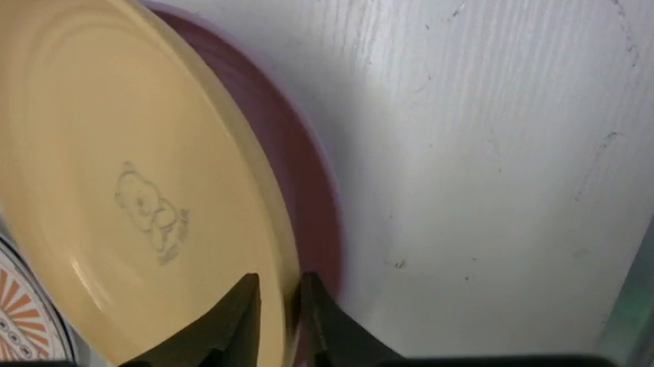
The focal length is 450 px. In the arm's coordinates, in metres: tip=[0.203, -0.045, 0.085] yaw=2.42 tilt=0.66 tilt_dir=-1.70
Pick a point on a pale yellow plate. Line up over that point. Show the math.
Pale yellow plate: at (128, 166)
Where the gripper would land: (340, 224)
Error right in the picture ~ -0.093 m
Error up in the picture ~ 0.027 m
Picture right, in the arm's axes = (cos(yaw), sin(yaw)) = (cos(2.42), sin(2.42)) = (-0.751, 0.661)
Picture up, in the arm's axes = (-sin(yaw), cos(yaw)) = (-0.661, -0.751)
Move = error right * picture right + error up * picture up = -0.093 * (-0.751, 0.661) + 0.027 * (-0.661, -0.751) = (0.052, -0.082) m
New position = tip + move = (0.203, -0.045) + (0.052, -0.082) = (0.255, -0.127) m
Length of the move = sqrt(0.052**2 + (-0.082)**2) = 0.097 m
Already lined up (within 0.02 m)? 0.097 >= 0.02, so no
